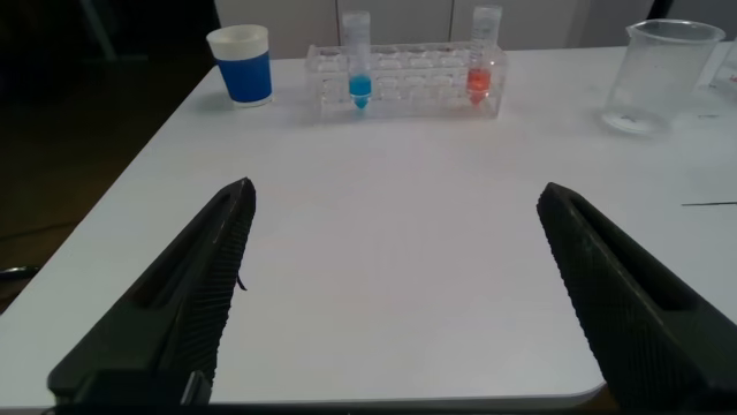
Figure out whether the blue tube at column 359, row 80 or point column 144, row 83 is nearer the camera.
the blue tube at column 359, row 80
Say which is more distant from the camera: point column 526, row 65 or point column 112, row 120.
point column 112, row 120
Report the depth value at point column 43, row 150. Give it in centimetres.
roughly 198.2cm
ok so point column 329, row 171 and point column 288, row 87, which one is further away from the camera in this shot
point column 288, row 87
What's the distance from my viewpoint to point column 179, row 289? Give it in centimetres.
roughly 7.1cm
